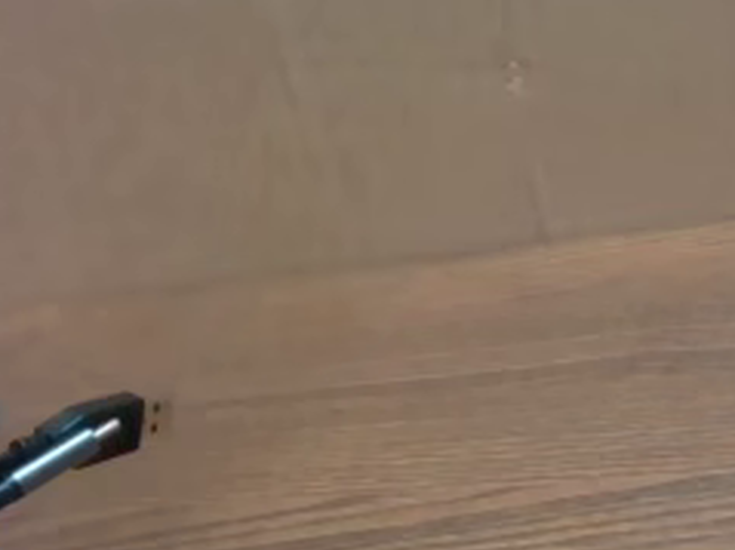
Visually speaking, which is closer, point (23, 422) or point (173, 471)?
point (173, 471)

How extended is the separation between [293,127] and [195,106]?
2.77 inches

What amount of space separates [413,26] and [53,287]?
36.7 centimetres

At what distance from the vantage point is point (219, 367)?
631 mm

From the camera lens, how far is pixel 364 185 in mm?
687

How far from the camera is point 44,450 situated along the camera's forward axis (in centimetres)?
25.6

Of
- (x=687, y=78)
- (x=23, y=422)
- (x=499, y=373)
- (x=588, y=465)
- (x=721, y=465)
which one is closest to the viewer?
(x=721, y=465)

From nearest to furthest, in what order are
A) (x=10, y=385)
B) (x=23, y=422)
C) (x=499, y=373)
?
(x=499, y=373) < (x=23, y=422) < (x=10, y=385)

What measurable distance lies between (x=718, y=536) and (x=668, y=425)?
0.08 m

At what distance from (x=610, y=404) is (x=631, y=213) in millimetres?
200

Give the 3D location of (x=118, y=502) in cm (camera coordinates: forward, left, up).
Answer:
(52.5, 11.6, -11.0)

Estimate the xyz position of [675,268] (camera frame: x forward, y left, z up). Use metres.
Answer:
(0.562, -0.179, 0.004)

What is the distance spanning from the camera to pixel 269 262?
744 mm

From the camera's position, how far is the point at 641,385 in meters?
0.46

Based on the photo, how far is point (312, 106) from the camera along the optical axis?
0.68 meters

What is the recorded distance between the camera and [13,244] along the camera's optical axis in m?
0.82

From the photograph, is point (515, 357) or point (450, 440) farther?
point (515, 357)

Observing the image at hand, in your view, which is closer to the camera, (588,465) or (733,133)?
(588,465)

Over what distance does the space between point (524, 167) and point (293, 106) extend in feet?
0.52

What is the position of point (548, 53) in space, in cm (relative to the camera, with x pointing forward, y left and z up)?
(59.8, -11.1, 13.5)

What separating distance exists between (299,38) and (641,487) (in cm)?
38.3

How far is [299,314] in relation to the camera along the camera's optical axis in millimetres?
667

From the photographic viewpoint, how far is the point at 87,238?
794mm
